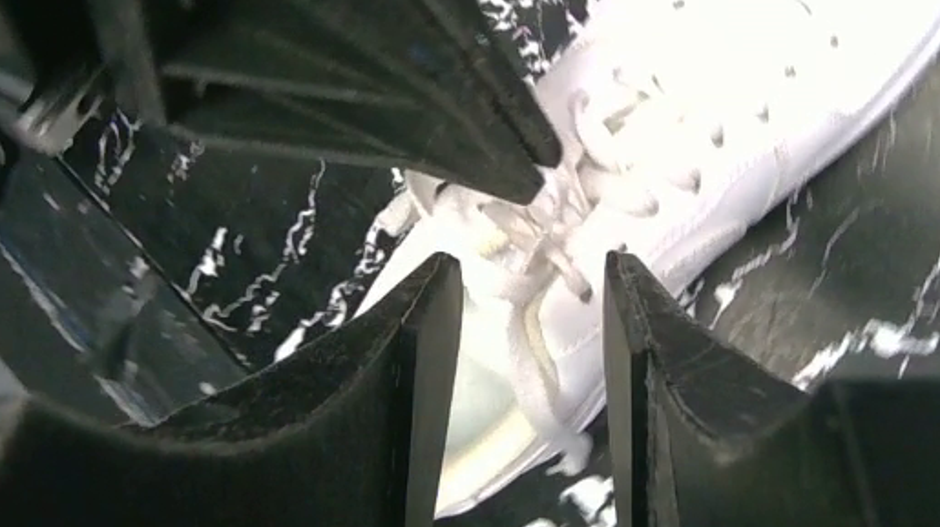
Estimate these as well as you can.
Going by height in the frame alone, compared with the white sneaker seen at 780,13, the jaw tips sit lower.
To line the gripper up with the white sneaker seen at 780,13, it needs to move 6 cm right.
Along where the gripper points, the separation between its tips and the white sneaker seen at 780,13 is 8 cm.
